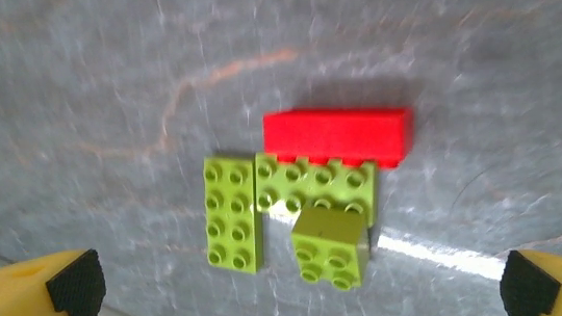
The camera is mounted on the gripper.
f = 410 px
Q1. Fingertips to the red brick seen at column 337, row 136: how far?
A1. My estimate: 0.087 m.

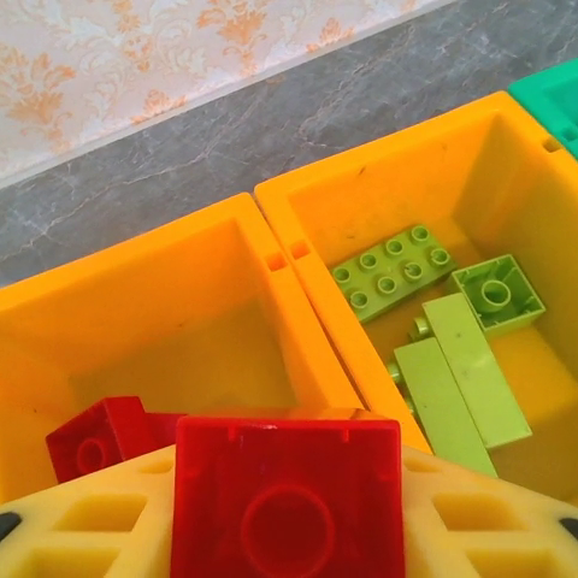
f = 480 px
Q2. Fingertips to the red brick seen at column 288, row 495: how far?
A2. My estimate: 0.033 m.

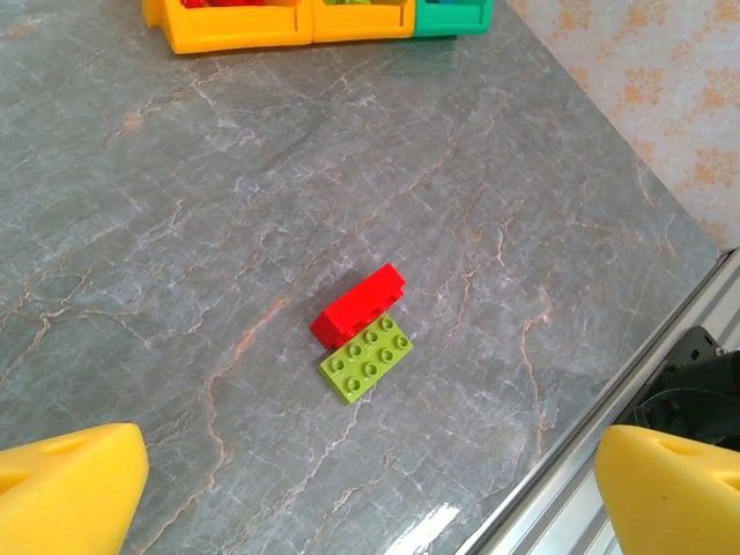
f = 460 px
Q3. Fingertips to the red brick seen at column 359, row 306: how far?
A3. My estimate: 0.197 m.

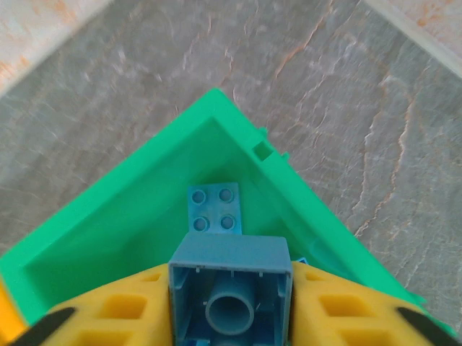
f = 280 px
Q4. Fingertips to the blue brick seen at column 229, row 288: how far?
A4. My estimate: 0.020 m.

